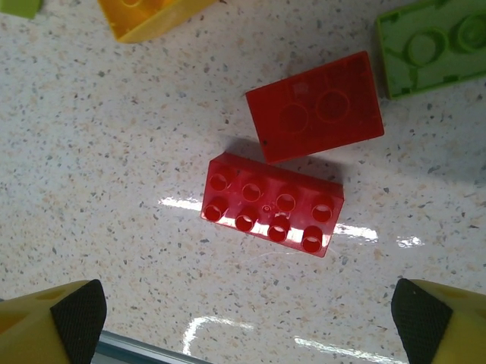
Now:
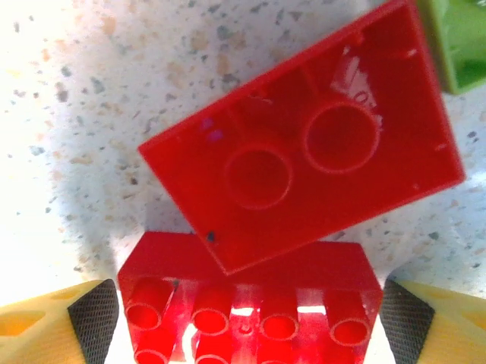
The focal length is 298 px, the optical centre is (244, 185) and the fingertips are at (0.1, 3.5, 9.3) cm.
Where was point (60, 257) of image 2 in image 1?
[170, 160]
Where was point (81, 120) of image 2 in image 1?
[211, 83]
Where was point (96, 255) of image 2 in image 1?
[190, 162]
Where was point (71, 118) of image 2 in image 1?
[206, 81]
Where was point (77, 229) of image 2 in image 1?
[186, 143]
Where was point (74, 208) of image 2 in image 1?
[189, 130]
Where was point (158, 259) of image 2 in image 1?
[231, 160]
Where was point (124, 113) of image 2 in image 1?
[234, 84]
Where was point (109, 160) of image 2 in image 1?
[217, 107]
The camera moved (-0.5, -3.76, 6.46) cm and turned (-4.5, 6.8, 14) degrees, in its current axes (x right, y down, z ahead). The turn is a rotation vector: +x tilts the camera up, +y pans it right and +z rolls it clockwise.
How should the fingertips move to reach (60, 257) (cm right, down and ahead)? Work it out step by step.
Match in image 1: (170, 160)
Lens distortion: small
Corrected for the turn = (170, 160) rotated by (4.5, -6.8, -14) degrees = (124, 159)
Parallax in y = 159 − 257 = -98 px
Pixels from centre = 159 − 185 = -26 px
Depth = (focal length × move down − pixels from centre × move ahead) / parallax = (298 × (-3.76) − (-26) × 6.46) / (-98) = (-1120.48 − (-167.96)) / (-98) = -952.52 / (-98) = 9.7 cm
Right of the camera = (x − centre x) × depth / focal length = (60 − 244) × 9.7 / 298 = -6.0 cm
Down from the camera = (y − centre y) × depth / focal length = (257 − 185) × 9.7 / 298 = 2.3 cm
From the fingertips = (right, down, depth) − fingertips = (-6.0, 2.3, 9.7) − (0.1, 3.5, 9.3) = (-6.1, -1.2, 0.4) cm
Between the fingers? no
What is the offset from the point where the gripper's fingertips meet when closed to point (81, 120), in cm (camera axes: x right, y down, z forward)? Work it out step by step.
Match in image 1: (211, 83)
Lens distortion: small
Corrected for the turn = (211, 83) rotated by (4.5, -6.8, -14) degrees = (145, 69)
Parallax in x = 145 − 81 = 64 px
Pixels from centre = 145 − 244 = -99 px
Depth = (focal length × move right − pixels from centre × move ahead) / parallax = (298 × (-0.5) − (-99) × 6.46) / 64 = (-149 − (-639.54)) / 64 = 490.54 / 64 = 7.7 cm
Right of the camera = (x − centre x) × depth / focal length = (81 − 244) × 7.7 / 298 = -4.2 cm
Down from the camera = (y − centre y) × depth / focal length = (120 − 185) × 7.7 / 298 = -1.7 cm
From the fingertips = (right, down, depth) − fingertips = (-4.2, -1.7, 7.7) − (0.1, 3.5, 9.3) = (-4.3, -5.2, -1.6) cm
Between the fingers? no
